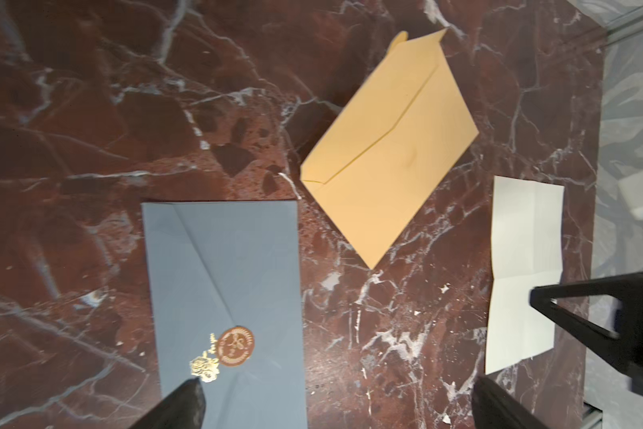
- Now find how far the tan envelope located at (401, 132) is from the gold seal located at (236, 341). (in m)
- 0.246 m
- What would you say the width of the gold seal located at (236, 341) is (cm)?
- 2.8 cm wide.
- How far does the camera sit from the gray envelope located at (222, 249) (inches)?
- The depth is 8.2 in.
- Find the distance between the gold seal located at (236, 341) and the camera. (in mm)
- I'd say 217 mm.
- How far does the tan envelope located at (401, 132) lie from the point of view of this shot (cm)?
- It's about 28.5 cm away.
